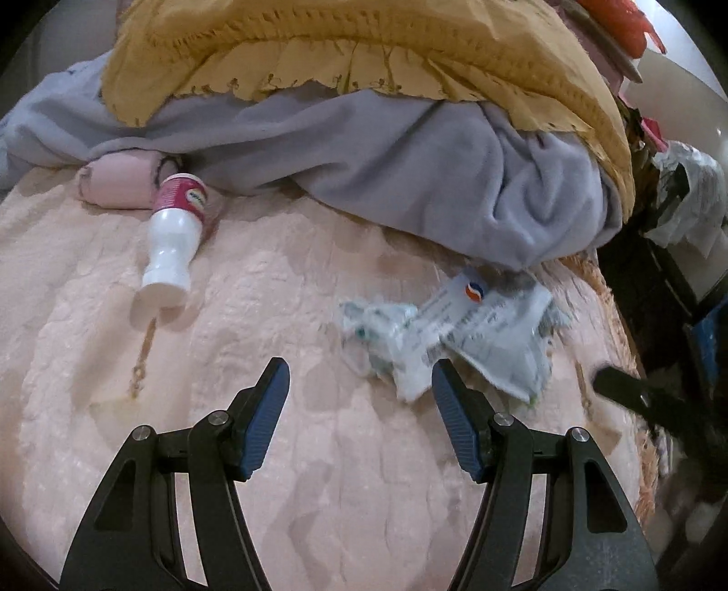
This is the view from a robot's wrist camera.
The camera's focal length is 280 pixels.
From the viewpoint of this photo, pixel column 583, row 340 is 21.7cm away.
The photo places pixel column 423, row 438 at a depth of 16.8cm.
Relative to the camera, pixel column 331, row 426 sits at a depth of 16.3cm.
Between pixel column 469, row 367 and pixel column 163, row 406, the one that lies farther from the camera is pixel column 469, row 367.
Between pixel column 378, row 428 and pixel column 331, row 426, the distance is 3.1cm.
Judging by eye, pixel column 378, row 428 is 16.8cm from the camera.
